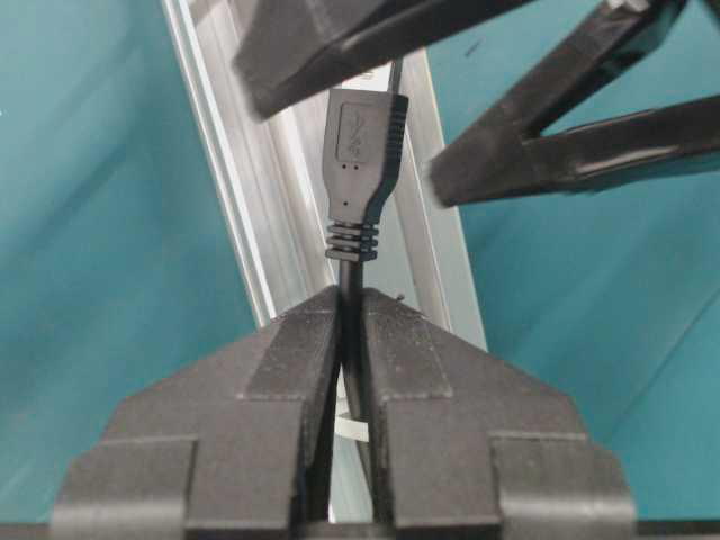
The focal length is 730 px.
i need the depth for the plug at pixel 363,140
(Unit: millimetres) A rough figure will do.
148

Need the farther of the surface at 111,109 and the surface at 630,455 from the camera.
surface at 630,455

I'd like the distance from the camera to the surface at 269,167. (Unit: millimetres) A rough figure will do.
188

